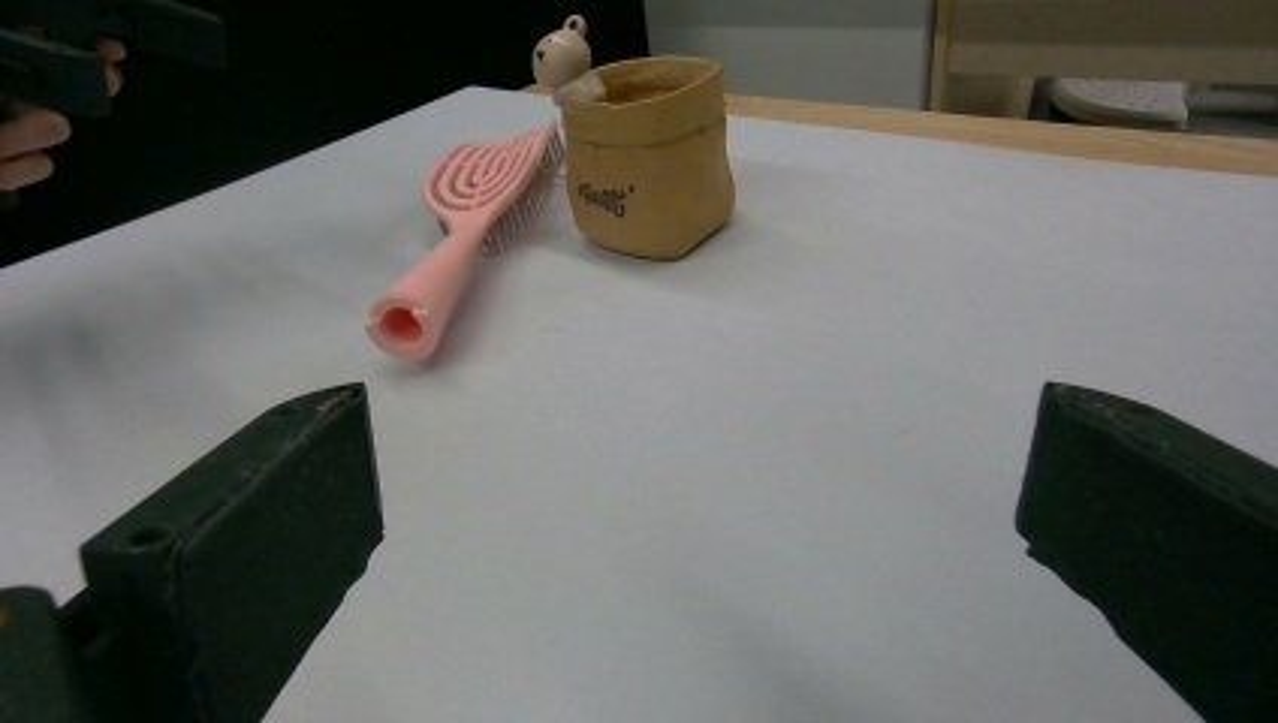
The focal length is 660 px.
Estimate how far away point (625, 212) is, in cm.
30.4
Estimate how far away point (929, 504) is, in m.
0.181
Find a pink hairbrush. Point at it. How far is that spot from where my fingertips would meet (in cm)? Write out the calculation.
Where the fingertips would meet: at (689, 399), depth ≈ 11.2 cm
Pink hairbrush: at (486, 188), depth ≈ 35.5 cm
Forward = object depth - fingertip depth = 35.5 - 11.2 = 24.3 cm
Right of the fingertips ≈ -9.1 cm
Down from the fingertips ≈ -10.0 cm
Straight-line distance = sqrt(forward^2 + right^2 + down^2) = sqrt(24.3^2 + (-9.1)^2 + (-10.0)^2) = 27.8 cm
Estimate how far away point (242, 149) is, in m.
1.244
